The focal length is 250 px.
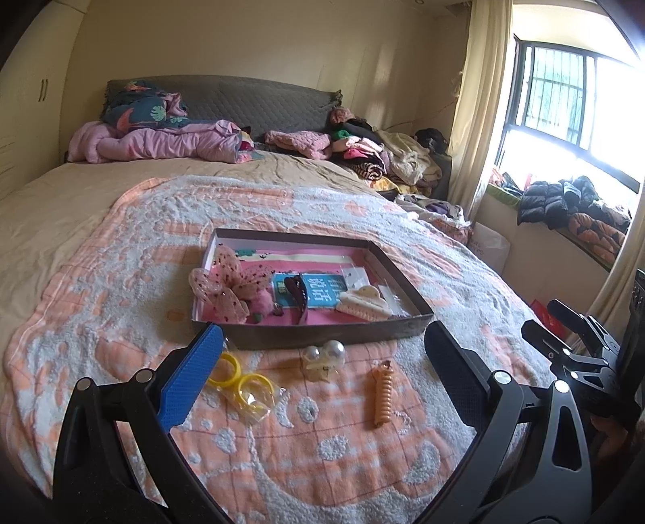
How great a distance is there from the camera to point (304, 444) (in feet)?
0.56

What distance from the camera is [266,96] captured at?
5.672 ft

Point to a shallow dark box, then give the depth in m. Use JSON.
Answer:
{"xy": [323, 337], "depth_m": 0.265}

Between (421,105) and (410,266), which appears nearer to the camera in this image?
(410,266)

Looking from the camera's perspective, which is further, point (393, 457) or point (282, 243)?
point (282, 243)

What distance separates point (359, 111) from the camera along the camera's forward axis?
219.3 cm

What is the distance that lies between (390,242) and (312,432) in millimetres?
495

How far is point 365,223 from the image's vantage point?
0.70 metres

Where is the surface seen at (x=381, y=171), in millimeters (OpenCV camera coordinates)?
(430, -620, 1696)

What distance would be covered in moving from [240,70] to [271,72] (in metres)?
0.29

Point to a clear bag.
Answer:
[242,381]

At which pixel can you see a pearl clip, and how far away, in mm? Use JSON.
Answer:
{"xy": [325, 357], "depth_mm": 233}

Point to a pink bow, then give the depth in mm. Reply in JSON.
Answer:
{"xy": [226, 287], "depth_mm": 271}

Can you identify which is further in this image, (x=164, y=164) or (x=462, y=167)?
(x=462, y=167)

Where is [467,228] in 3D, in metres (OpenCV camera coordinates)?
(0.956, -0.187, 1.433)

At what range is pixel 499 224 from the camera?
4.891ft

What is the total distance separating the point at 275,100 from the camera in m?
1.76

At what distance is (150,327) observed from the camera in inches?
8.92

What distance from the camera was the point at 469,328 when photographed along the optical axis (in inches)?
14.00

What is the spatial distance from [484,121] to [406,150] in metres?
0.70

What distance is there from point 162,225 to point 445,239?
2.584 ft
